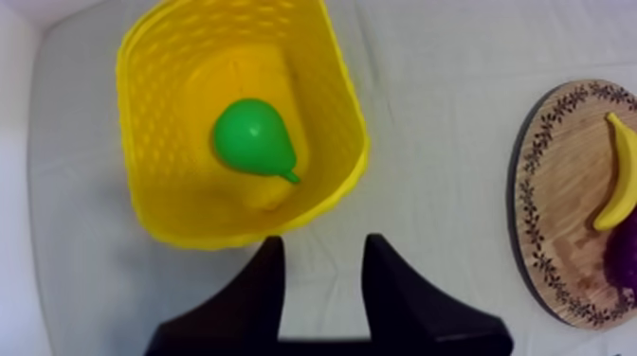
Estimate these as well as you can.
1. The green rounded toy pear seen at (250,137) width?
roughly 7.5 centimeters
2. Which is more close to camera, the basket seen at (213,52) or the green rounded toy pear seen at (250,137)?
That would be the green rounded toy pear.
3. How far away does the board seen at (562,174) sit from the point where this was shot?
Depth: 36.6 centimeters.
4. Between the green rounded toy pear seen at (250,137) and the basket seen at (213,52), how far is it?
~12.6 centimeters
